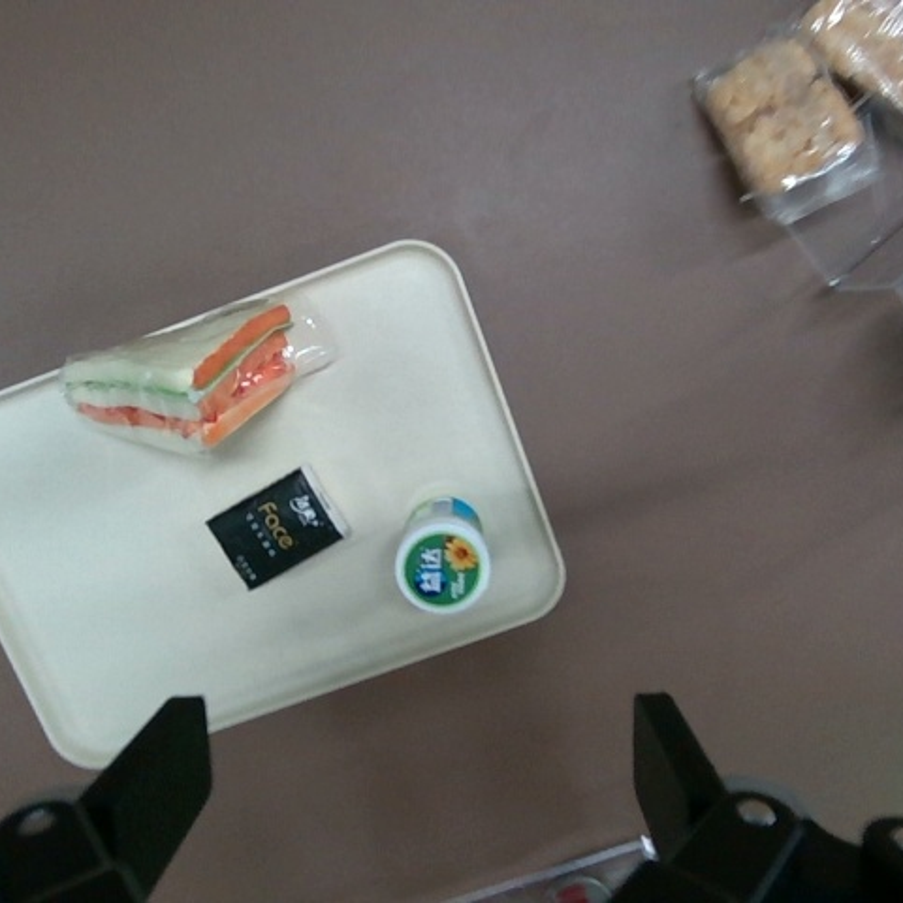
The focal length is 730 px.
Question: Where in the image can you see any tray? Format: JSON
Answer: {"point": [89, 604]}

